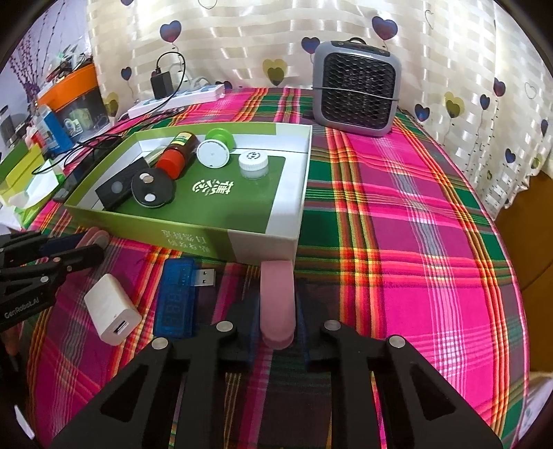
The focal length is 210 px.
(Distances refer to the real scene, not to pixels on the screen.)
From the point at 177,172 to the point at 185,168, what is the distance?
2.4cm

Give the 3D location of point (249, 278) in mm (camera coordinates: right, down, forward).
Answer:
(-16, 30, 133)

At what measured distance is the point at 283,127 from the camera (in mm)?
201

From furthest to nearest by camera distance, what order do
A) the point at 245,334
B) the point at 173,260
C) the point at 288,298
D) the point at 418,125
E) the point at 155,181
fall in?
the point at 418,125 → the point at 155,181 → the point at 173,260 → the point at 288,298 → the point at 245,334

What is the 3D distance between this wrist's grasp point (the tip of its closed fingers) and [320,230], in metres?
0.06

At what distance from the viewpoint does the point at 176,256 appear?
5.63 inches

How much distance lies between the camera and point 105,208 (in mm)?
164

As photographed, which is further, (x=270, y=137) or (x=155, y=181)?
(x=270, y=137)

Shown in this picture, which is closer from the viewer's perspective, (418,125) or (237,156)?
(237,156)

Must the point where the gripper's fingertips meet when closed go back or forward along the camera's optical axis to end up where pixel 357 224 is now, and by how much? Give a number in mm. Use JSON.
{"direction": "forward", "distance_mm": 29}

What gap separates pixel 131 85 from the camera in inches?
16.04

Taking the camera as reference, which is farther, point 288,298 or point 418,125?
point 418,125

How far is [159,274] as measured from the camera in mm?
135

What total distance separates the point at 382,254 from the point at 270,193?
0.10 metres

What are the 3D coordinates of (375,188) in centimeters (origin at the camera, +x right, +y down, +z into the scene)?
(9.6, -4.1, 18.5)

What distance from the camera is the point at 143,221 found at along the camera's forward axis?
0.398 feet

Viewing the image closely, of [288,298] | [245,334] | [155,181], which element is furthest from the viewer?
[155,181]

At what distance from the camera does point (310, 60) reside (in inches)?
14.55

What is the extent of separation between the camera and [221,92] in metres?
0.40

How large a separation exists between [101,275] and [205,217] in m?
0.11

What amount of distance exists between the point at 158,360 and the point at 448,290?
182 mm

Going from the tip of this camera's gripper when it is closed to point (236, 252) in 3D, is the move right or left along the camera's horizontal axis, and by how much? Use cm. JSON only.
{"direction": "left", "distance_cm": 2.5}

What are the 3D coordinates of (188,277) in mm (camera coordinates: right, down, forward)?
(-52, 28, 118)

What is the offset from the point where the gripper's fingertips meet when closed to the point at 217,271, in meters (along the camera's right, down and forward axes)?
(-0.039, -0.010, 0.007)

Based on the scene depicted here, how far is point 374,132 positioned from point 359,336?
271mm

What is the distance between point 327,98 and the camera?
0.23 m

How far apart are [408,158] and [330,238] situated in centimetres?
18.7
